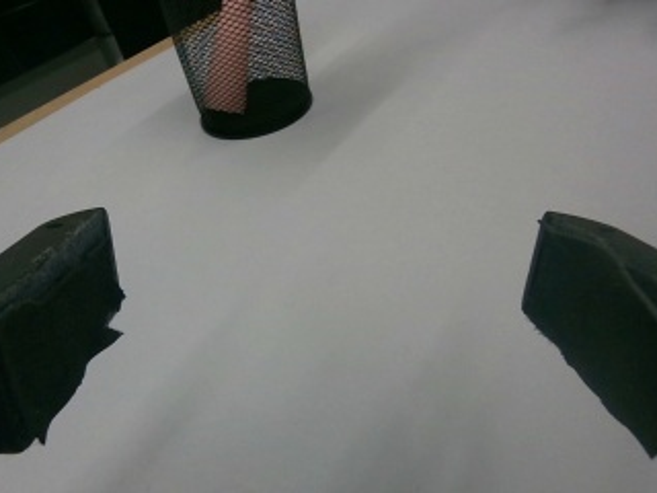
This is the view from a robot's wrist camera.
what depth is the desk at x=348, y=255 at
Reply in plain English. Approximately 20.4 cm.
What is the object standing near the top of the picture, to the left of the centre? A black mesh cup
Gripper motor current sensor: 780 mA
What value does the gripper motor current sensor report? The gripper motor current sensor reports 780 mA.
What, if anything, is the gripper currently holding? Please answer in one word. Nothing
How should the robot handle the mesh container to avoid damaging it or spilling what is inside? It should grip the container gently by its sides and keep it upright.
